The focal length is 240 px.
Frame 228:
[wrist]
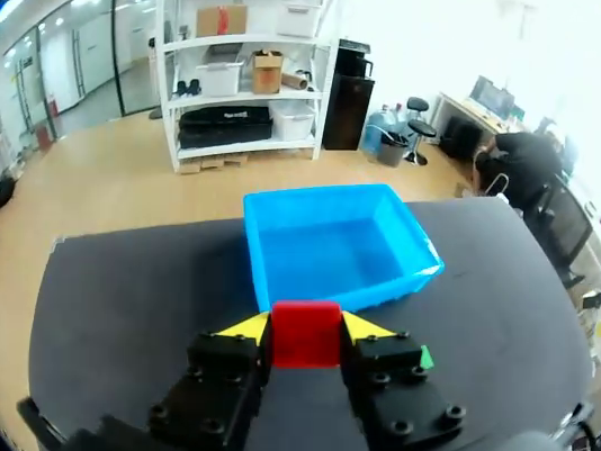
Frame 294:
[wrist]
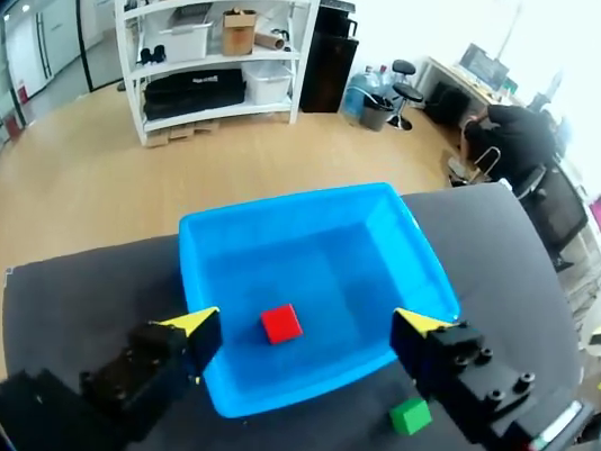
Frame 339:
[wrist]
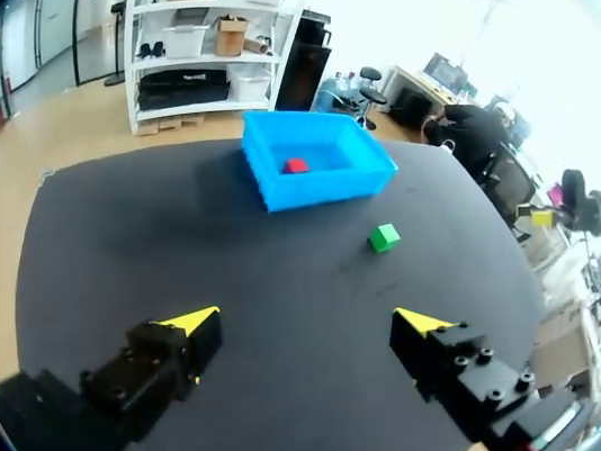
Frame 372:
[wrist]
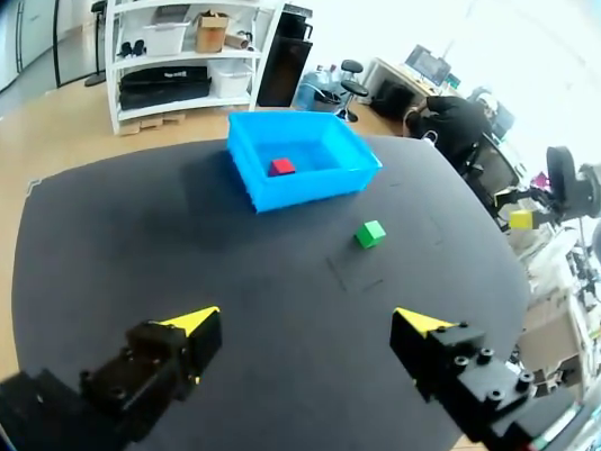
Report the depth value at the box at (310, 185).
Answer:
0.341 m
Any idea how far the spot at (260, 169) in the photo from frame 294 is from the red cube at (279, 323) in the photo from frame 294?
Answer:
1.242 m
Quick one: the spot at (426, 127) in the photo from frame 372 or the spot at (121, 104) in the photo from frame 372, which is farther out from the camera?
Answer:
the spot at (426, 127) in the photo from frame 372
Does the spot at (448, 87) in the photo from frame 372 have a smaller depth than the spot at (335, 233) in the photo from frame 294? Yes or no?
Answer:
no
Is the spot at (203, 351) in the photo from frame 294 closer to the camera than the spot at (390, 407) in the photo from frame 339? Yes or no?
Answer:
yes
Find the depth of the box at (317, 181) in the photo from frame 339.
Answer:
0.314 m
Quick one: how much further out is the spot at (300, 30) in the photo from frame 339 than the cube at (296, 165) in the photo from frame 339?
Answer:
1.089 m
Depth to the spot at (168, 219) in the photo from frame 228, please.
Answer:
1.288 m
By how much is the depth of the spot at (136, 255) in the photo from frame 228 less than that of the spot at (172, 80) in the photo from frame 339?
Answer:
1.012 m
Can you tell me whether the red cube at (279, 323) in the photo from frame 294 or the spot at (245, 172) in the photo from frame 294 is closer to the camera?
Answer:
the red cube at (279, 323) in the photo from frame 294
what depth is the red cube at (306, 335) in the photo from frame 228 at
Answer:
0.104 m
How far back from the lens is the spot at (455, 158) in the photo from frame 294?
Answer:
1.903 m
